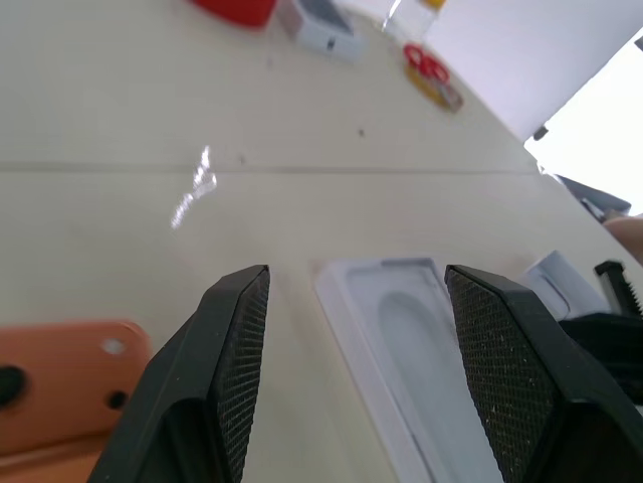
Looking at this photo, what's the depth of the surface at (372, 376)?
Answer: Approximately 20.9 cm.
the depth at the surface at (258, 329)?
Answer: Approximately 9.0 cm.
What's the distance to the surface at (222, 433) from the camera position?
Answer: Approximately 6.1 cm.
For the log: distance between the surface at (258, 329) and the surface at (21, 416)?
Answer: Approximately 9.2 cm.
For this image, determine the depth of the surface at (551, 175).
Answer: Approximately 65.2 cm.
